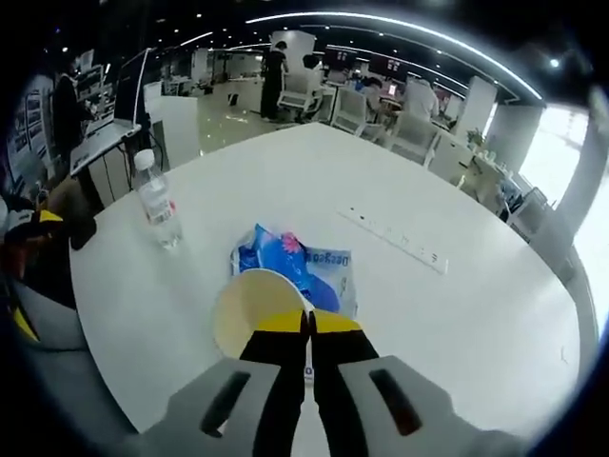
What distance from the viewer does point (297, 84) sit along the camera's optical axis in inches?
85.19

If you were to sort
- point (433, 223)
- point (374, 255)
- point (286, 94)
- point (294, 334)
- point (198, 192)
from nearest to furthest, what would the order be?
point (294, 334)
point (374, 255)
point (198, 192)
point (433, 223)
point (286, 94)

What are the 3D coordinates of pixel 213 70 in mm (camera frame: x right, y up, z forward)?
(-2630, 4279, 3923)

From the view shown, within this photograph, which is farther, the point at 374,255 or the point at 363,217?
the point at 363,217

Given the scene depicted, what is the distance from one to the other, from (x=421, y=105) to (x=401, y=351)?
7.961 feet

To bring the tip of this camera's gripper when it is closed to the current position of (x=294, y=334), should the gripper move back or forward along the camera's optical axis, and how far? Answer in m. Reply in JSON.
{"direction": "back", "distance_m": 0.047}

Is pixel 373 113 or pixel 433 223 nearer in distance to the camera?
pixel 433 223

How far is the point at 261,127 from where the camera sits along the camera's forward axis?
3085 millimetres

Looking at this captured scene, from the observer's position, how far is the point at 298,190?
48.8cm

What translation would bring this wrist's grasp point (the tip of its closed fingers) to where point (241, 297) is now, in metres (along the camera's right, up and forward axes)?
(-0.061, 0.001, 0.009)

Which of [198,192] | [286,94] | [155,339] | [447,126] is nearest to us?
[155,339]

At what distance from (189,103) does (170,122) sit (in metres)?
0.26

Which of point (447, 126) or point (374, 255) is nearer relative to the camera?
point (374, 255)

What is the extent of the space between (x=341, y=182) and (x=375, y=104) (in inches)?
81.82

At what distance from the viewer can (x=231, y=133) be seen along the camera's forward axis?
2723 millimetres

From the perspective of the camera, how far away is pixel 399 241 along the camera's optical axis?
0.41 meters

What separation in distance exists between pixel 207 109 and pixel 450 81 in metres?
6.27

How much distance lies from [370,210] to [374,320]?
276mm

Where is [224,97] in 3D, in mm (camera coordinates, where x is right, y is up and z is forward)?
(-2196, 3320, 4174)

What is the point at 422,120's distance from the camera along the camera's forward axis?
1580 mm

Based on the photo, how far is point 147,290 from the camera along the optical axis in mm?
235

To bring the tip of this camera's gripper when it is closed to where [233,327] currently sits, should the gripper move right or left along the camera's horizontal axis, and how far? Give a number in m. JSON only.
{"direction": "left", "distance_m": 0.066}

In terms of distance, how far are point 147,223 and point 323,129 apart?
2.773 ft

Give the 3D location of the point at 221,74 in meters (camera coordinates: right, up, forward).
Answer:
(-2.437, 4.205, 4.099)

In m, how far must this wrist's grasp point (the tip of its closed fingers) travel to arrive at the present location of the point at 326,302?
0.16

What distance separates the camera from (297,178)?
1.737ft

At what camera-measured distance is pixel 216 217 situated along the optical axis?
380 millimetres
